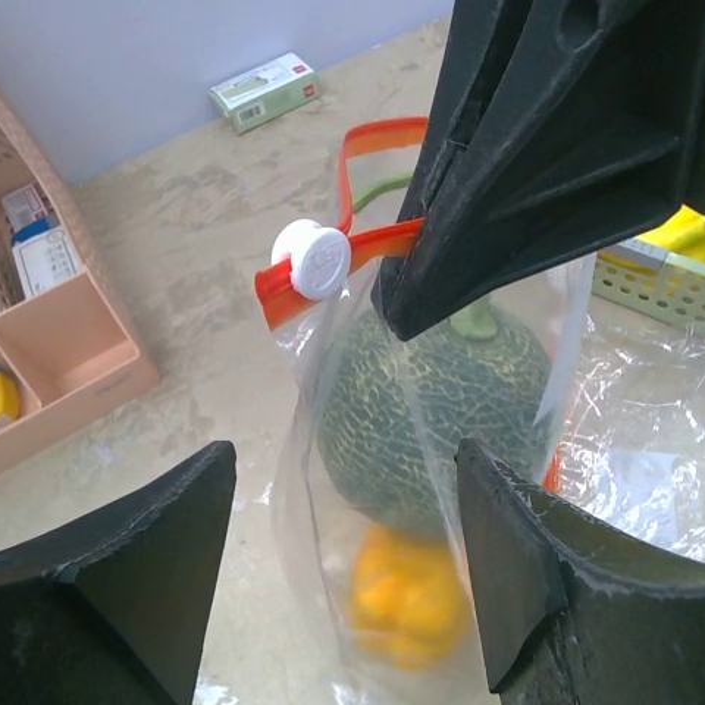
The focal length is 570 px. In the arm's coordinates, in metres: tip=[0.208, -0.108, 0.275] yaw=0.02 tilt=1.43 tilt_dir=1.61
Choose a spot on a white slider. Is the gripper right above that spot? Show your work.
White slider: at (317, 250)
Spot straight below the gripper: (411, 623)
Offset right in the picture ≈ 0.003 m
Offset up in the picture ≈ 0.018 m
Picture right, in the arm's axes = (cos(yaw), sin(yaw)) = (cos(0.02), sin(0.02)) = (1.000, 0.020)
Picture up, in the arm's axes = (-sin(yaw), cos(yaw)) = (-0.020, 1.000)
Move = offset right × picture right + offset up × picture up = 0.003 × (1.000, 0.020) + 0.018 × (-0.020, 1.000) = (0.003, 0.018) m
Goal = tip + move = (0.208, -0.108) + (0.003, 0.018) = (0.211, -0.090) m
Length of the move = √(0.003² + 0.018²) = 0.018 m
Lined up (within 0.02 m)? 0.018 < 0.02, so yes
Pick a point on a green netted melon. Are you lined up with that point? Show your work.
Green netted melon: at (478, 367)
Spot straight below the gripper: (411, 623)
Offset right in the picture ≈ 0.039 m
Offset up in the picture ≈ 0.036 m
Picture right, in the arm's axes = (cos(yaw), sin(yaw)) = (cos(0.02), sin(0.02)) = (1.000, 0.020)
Picture up, in the arm's axes = (-sin(yaw), cos(yaw)) = (-0.020, 1.000)
Move = offset right × picture right + offset up × picture up = 0.039 × (1.000, 0.020) + 0.036 × (-0.020, 1.000) = (0.038, 0.037) m
Goal = tip + move = (0.208, -0.108) + (0.038, 0.037) = (0.246, -0.071) m
Length of the move = √(0.038² + 0.037²) = 0.053 m
Lined up (within 0.02 m)? 0.053 ≥ 0.02, so no
